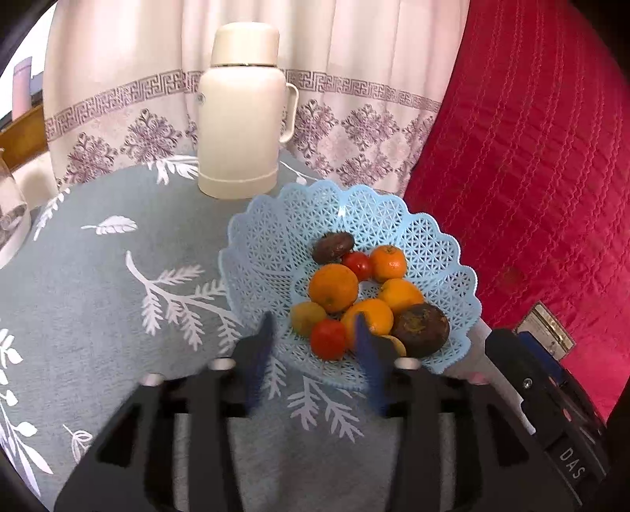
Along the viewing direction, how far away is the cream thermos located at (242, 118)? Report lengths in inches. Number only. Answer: 10.0
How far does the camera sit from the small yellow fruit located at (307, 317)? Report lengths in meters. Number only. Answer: 0.168
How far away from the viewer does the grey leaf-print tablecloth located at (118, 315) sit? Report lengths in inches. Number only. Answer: 6.3
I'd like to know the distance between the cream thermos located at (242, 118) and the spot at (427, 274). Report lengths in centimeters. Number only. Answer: 27.7
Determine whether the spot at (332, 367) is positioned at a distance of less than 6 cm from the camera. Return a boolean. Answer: false
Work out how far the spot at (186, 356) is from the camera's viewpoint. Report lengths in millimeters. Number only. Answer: 152
